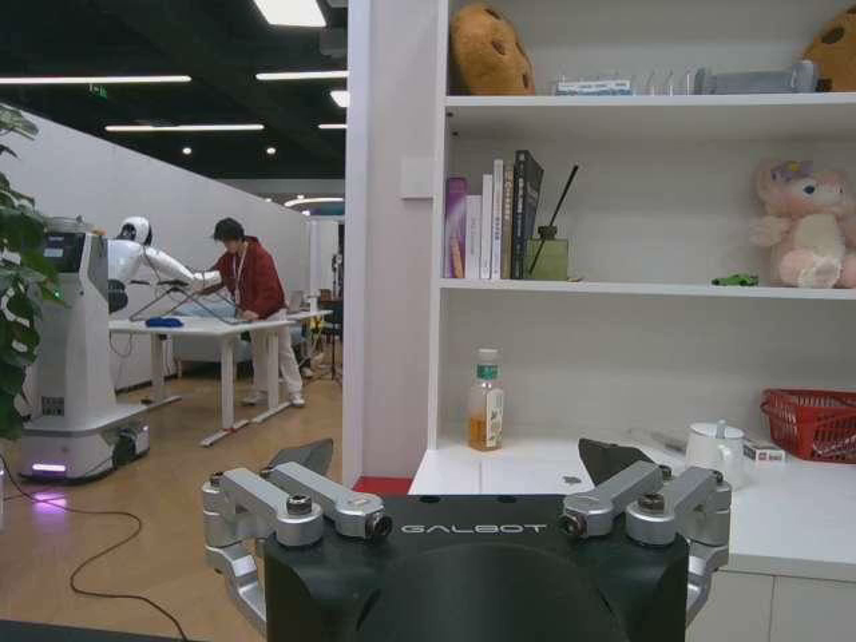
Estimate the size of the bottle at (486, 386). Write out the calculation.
Physical size ≈ 20.0 cm
Endpoints: (486, 349), (486, 450)
Size in the image = 450 − 349 = 101 px
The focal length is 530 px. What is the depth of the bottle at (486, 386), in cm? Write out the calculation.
Depth = focal length × physical size / size in the image = 530 × 20.0 / 101 = 105.0 cm
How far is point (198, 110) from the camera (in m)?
5.465
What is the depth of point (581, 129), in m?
1.109
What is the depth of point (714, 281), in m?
1.057
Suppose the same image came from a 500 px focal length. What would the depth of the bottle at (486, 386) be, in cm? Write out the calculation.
Depth = focal length × physical size / size in the image = 500 × 20.0 / 101 = 99.0 cm
